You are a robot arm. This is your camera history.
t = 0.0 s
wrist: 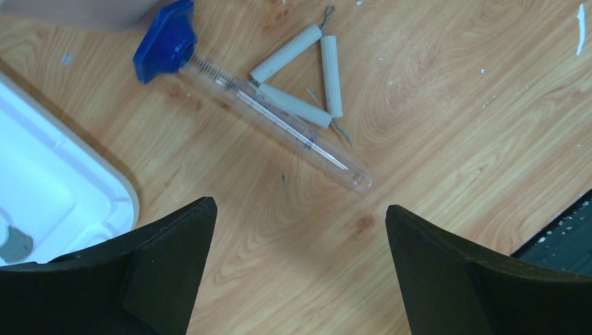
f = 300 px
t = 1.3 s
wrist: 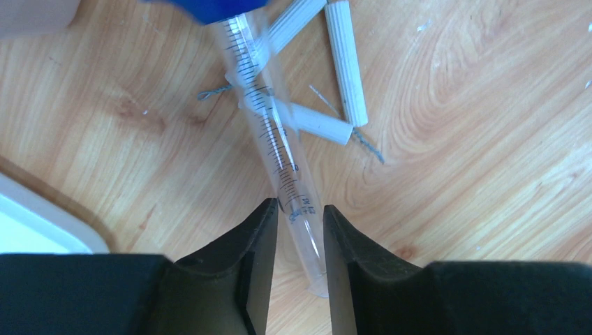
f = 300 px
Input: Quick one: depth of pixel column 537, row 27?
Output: 13.5 centimetres
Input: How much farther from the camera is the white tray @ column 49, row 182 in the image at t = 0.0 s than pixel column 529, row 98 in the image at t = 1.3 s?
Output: 7.5 centimetres
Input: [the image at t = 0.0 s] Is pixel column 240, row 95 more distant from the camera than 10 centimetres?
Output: yes
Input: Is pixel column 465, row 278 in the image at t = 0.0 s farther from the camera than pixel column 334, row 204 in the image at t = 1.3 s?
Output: no
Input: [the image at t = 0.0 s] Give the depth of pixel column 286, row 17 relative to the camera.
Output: 20.4 centimetres
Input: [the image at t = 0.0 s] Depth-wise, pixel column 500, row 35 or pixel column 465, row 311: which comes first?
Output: pixel column 465, row 311
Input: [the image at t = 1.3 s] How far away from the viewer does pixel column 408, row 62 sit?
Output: 14.1 centimetres
